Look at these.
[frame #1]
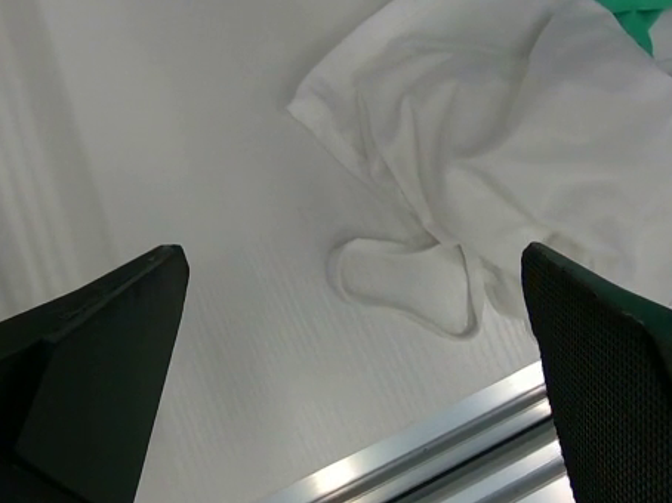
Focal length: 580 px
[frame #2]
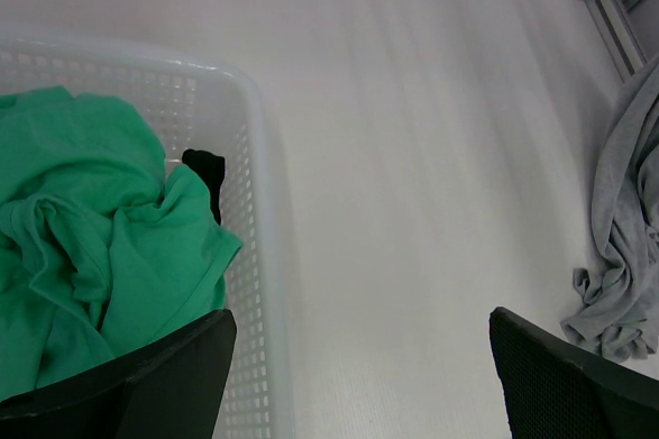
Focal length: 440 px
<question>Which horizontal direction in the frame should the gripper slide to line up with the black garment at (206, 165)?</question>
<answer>left</answer>
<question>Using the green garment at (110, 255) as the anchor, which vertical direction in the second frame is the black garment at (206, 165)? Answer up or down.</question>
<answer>up</answer>
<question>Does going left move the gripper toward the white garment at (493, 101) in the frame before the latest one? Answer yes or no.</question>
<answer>No.</answer>
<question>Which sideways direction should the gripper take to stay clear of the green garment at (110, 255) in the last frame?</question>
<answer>right</answer>
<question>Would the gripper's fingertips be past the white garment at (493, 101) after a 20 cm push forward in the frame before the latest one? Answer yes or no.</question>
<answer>Yes.</answer>
